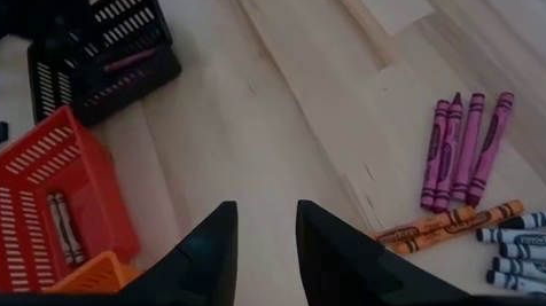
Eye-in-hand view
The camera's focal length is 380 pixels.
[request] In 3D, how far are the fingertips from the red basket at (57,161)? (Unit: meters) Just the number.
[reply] 0.323
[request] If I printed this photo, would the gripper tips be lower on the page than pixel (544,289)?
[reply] No.
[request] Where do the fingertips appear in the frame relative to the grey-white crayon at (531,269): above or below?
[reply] Above.
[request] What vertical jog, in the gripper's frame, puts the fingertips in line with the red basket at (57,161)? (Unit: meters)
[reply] 0.086 down
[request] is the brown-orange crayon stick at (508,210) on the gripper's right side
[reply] Yes.
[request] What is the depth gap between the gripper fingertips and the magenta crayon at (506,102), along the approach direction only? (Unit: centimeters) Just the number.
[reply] 15.8
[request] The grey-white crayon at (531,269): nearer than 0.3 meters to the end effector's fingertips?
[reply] Yes.
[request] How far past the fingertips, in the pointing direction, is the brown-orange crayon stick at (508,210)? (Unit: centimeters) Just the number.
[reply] 11.1
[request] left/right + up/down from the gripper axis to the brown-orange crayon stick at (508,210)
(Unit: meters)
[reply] 0.165 right; 0.063 down
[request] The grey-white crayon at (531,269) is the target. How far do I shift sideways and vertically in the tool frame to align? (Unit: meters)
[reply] 0.168 right; 0.089 down
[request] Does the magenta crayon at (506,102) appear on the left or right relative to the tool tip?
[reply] right
